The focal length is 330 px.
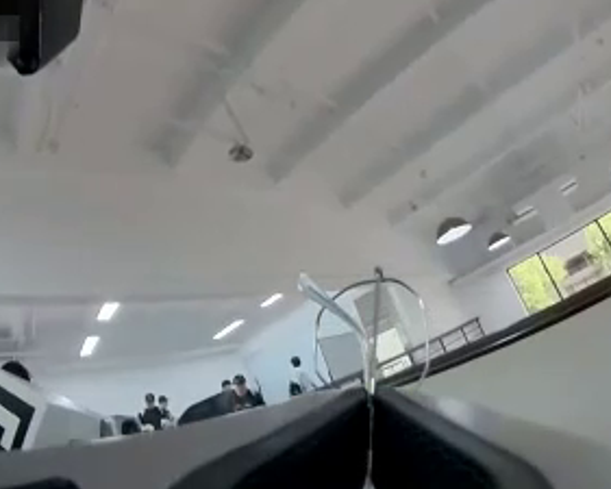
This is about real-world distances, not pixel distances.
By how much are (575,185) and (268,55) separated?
5306 mm

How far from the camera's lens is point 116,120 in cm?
265.6

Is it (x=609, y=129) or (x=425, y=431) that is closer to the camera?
(x=425, y=431)

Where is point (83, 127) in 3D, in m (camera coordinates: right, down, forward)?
(-1.921, -0.961, 2.551)

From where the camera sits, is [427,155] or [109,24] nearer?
[109,24]

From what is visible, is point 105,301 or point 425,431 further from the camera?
point 105,301

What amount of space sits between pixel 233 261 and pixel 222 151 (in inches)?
46.43

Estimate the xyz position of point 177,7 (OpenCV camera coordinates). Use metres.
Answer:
(-0.960, -1.620, 1.984)

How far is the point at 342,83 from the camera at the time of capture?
319.0 centimetres

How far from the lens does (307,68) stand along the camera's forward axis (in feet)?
9.442

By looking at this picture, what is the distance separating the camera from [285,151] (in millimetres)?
3840

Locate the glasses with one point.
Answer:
[372,337]

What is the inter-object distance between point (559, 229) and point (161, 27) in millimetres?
6081

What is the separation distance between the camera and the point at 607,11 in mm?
2300

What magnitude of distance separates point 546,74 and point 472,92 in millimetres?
1036

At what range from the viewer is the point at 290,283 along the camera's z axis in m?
3.944

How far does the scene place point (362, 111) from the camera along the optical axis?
347.8 centimetres

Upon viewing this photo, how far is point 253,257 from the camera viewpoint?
3711 millimetres
